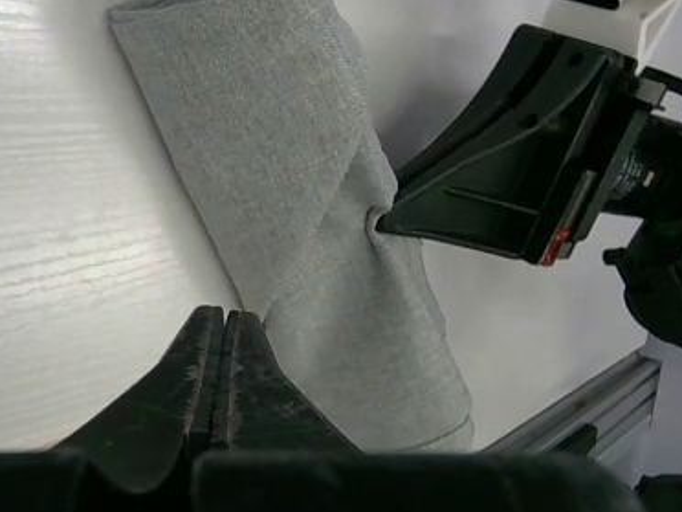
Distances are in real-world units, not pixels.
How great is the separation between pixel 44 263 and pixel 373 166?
0.14 meters

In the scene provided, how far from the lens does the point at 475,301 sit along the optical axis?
0.50 m

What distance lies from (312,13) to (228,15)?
29 millimetres

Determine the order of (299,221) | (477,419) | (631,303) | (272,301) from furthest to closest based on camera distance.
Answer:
1. (477,419)
2. (631,303)
3. (272,301)
4. (299,221)

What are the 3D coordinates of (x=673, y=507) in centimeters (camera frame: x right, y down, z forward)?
(25.5, 19.4, 58.8)

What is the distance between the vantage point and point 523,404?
611 millimetres

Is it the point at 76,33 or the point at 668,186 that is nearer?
the point at 76,33

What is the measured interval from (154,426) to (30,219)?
0.567 ft

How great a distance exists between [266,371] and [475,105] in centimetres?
26.2

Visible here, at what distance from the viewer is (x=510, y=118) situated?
1.074 ft

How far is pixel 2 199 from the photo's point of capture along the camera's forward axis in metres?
0.22

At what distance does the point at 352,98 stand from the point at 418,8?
14.3 centimetres

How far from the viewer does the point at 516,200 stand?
0.34m

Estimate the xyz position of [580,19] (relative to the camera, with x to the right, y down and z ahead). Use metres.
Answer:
(0.113, -0.113, 0.355)

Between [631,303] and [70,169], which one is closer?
[70,169]

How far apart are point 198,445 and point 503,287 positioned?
18.54 inches

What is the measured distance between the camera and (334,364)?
32.9 cm

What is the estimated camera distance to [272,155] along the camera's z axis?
0.27m

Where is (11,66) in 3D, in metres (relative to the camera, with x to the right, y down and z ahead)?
(-0.104, -0.060, 0.215)

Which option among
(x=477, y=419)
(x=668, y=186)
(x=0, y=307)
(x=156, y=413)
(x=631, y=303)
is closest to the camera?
(x=156, y=413)

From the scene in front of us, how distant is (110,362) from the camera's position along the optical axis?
0.889 ft

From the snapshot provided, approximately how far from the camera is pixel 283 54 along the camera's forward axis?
24.9 centimetres
